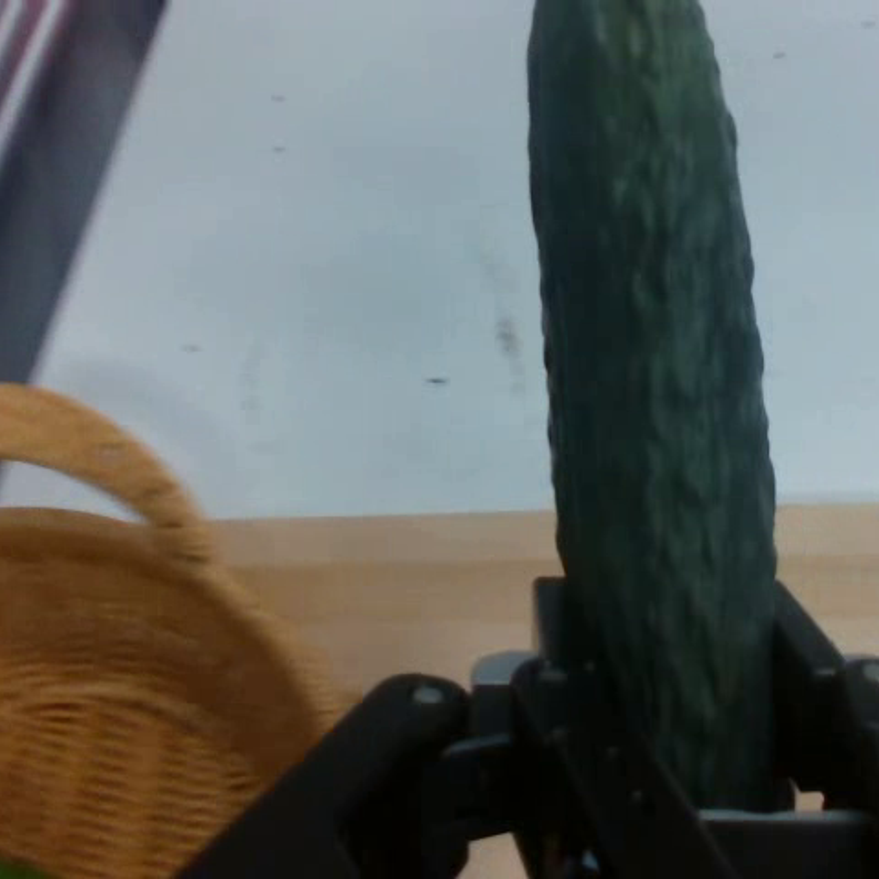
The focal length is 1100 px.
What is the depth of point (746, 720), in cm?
14.2
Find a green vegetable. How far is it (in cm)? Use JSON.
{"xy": [652, 343], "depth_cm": 14.0}
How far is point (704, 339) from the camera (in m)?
0.141
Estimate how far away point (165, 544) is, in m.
0.350
